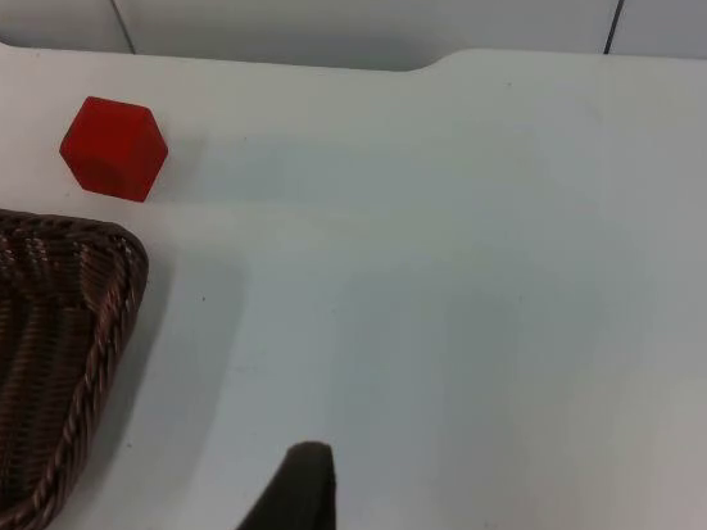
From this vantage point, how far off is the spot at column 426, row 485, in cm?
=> about 45.6cm
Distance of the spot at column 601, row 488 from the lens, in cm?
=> about 44.8cm
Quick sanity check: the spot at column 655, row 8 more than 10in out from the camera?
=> yes
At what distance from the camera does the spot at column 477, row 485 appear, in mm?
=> about 454mm
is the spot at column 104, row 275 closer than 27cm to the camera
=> no
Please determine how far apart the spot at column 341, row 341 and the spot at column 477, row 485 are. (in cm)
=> about 12.5cm
